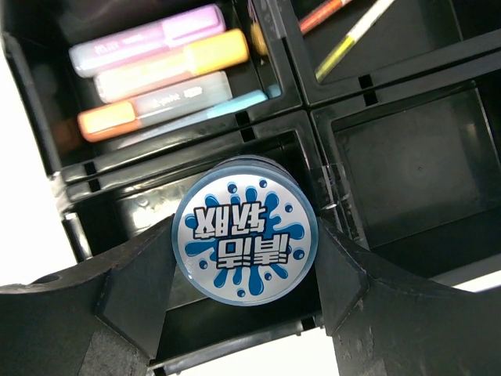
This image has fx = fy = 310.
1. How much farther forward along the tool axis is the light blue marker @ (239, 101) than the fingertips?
The along-axis distance from the fingertips to the light blue marker @ (239, 101) works out to 11.4 cm.
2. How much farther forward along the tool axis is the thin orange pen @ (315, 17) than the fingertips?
The along-axis distance from the fingertips to the thin orange pen @ (315, 17) works out to 16.7 cm.
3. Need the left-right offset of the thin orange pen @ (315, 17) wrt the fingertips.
Lining my fingers up with the thin orange pen @ (315, 17) takes a sideways move of 4.9 cm to the right.
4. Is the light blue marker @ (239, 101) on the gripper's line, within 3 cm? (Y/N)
Y.
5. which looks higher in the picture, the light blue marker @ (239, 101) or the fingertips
The light blue marker @ (239, 101) is higher in the picture.
